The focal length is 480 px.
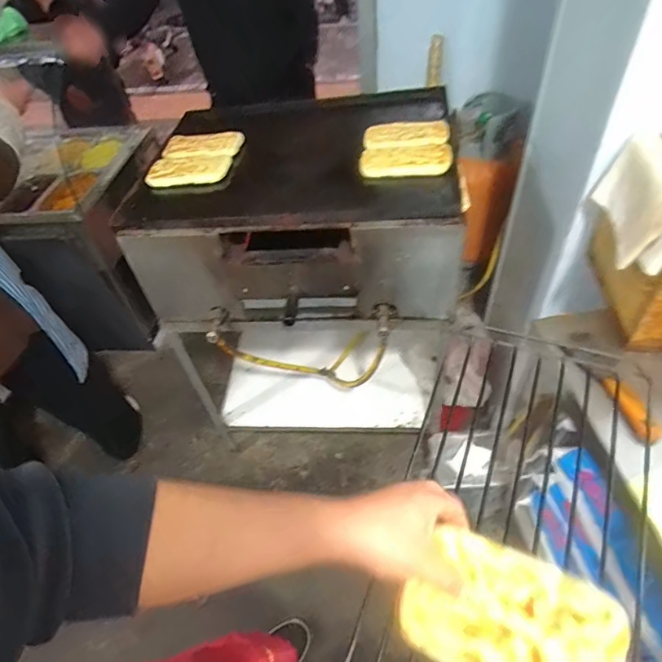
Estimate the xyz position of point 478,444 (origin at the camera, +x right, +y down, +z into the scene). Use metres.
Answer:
(0.418, 0.322, 1.346)

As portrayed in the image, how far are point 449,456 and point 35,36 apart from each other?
5.592ft

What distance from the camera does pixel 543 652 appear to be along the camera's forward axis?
0.374m

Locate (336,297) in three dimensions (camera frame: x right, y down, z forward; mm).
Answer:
(11, -69, 1000)

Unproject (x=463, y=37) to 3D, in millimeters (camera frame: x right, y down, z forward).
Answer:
(521, -1156, 1873)

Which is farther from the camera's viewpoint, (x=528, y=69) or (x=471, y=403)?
(x=528, y=69)

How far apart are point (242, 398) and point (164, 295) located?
56.8 centimetres

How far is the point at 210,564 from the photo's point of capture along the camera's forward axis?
34.5cm

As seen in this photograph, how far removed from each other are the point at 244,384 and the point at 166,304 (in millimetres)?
541

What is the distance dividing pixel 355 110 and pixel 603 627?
1085mm

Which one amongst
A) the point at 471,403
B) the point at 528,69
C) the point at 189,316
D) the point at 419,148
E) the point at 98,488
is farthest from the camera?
the point at 528,69

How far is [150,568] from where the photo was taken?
33.1 centimetres

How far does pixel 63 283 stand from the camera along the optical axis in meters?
1.681

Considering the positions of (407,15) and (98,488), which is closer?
(98,488)

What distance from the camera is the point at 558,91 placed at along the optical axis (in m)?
1.977

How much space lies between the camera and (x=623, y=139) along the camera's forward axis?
29.36 inches

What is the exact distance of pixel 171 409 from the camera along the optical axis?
1.735m

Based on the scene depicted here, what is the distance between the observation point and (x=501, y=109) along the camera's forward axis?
1584 millimetres

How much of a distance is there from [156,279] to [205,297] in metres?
0.110

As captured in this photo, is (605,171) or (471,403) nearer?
(605,171)

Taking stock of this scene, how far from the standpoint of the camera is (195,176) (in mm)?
996

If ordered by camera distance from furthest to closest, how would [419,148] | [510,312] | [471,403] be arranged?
[510,312]
[471,403]
[419,148]

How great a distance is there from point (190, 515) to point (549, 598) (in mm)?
293
